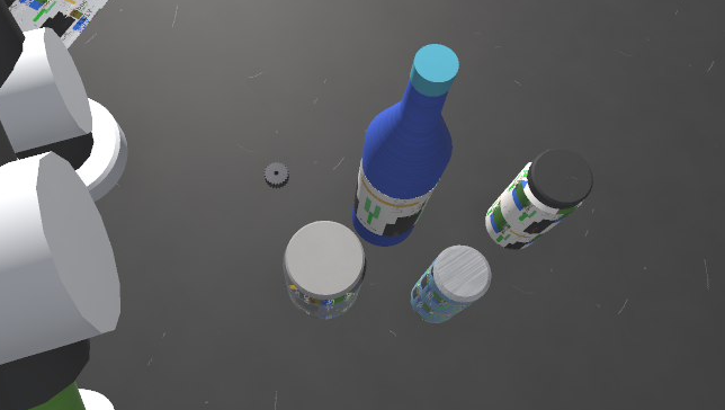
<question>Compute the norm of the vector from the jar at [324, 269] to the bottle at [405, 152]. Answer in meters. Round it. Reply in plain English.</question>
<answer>It comes to 0.14 metres.</answer>
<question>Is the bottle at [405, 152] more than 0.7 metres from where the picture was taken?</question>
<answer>No.</answer>
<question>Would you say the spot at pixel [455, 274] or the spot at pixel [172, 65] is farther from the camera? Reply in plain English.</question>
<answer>The more distant is the spot at pixel [172, 65].</answer>
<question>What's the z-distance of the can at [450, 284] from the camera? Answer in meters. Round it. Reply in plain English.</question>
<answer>Somewhere near 0.49 metres.</answer>
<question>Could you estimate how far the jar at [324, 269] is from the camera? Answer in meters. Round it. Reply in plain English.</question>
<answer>Around 0.50 metres.</answer>
